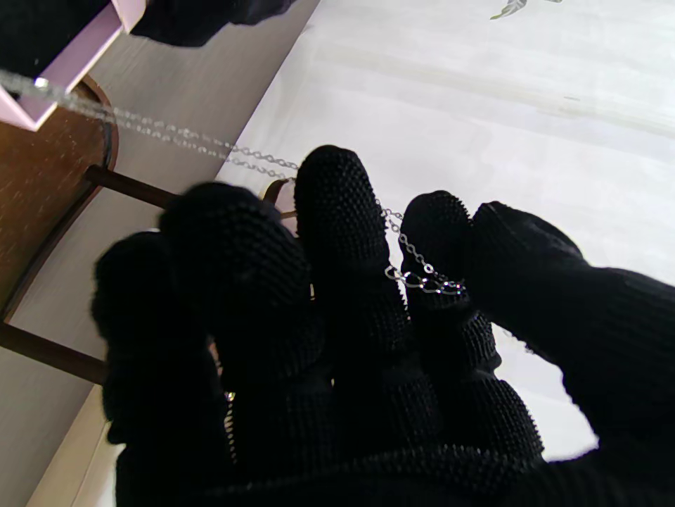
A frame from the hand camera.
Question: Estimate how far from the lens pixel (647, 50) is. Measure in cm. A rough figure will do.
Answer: 57 cm

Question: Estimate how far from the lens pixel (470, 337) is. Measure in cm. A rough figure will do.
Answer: 10 cm

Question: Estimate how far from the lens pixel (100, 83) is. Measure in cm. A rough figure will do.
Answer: 32 cm

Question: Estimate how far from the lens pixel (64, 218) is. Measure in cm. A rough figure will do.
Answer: 33 cm

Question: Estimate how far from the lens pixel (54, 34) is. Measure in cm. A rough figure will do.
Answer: 18 cm

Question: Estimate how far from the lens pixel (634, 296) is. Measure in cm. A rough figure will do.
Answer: 6 cm

